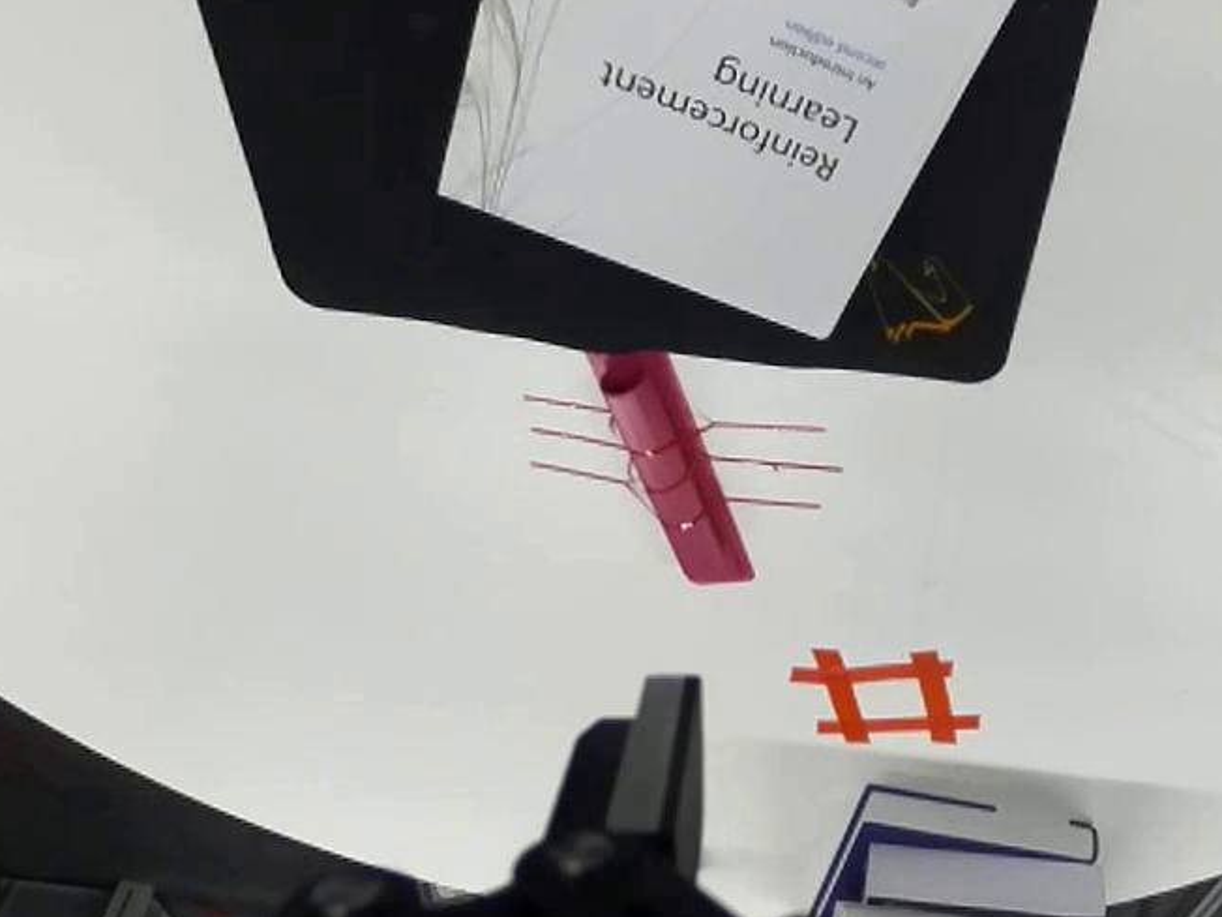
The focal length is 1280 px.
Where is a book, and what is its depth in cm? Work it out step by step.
Pixel: (941, 878)
Opposite edges: (866, 871), (1103, 895)
Size in the image = √((1103 − 866)² + (895 − 871)²) = 238 px
True size ≈ 18.5 cm
Distance = focal length × true size ÷ size in the image = 1280 × 18.5 ÷ 238 = 99.5 cm
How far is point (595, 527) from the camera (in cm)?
80.5
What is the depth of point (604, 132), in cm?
53.3
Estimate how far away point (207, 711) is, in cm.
103.9
